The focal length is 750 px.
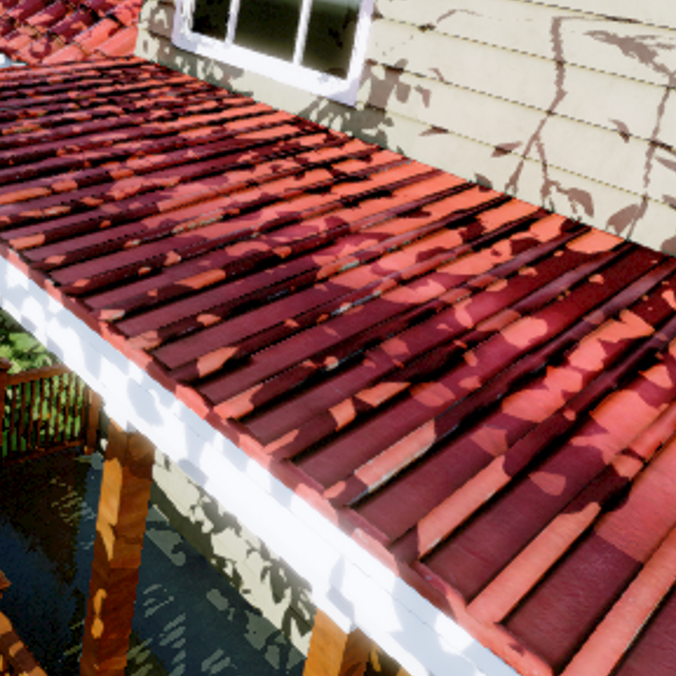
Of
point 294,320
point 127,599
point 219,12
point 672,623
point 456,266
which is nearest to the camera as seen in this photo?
point 672,623

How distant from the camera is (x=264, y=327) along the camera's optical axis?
2702mm

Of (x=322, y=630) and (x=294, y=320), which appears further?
(x=294, y=320)

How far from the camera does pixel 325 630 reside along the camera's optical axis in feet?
7.85

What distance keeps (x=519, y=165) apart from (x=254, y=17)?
241 cm

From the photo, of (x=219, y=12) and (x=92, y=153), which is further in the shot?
(x=219, y=12)

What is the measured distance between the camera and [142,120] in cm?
457

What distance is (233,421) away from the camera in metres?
2.25

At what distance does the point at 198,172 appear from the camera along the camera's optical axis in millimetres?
3875

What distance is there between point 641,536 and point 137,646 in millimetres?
4465

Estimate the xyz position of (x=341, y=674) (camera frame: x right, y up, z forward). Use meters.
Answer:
(0.04, -0.95, 2.40)

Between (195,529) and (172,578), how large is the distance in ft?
1.34

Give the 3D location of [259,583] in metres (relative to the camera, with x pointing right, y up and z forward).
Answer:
(-0.50, -1.70, 5.94)

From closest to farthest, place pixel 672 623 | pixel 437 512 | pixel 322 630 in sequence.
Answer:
pixel 672 623 → pixel 437 512 → pixel 322 630

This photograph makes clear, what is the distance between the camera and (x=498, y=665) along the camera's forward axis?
1.67m

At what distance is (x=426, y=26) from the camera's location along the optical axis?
12.9ft

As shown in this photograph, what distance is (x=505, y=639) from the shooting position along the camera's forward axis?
1.65 m

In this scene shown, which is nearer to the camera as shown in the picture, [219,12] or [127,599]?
[127,599]

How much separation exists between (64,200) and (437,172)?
5.95 feet

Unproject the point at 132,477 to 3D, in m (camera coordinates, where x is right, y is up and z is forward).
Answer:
(-0.75, -0.50, 3.18)

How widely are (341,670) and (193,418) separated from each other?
84 centimetres

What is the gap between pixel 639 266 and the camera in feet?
10.2

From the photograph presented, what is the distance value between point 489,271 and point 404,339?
61cm
